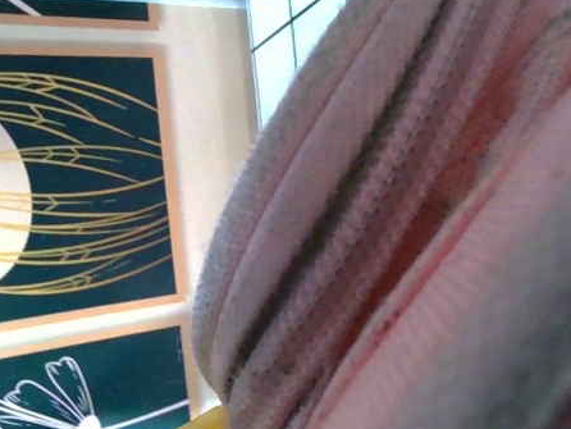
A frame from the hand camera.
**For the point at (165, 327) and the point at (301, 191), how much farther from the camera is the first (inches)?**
Around 22.8 in.

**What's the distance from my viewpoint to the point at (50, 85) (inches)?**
Around 23.3 in.

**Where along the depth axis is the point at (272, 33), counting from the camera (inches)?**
Around 23.0 in.

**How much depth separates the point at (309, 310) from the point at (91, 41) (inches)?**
Around 21.2 in.

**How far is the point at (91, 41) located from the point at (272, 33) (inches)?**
Around 8.7 in.

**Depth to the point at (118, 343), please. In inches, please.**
Around 24.7 in.

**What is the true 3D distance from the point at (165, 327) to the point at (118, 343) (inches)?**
Around 2.5 in.

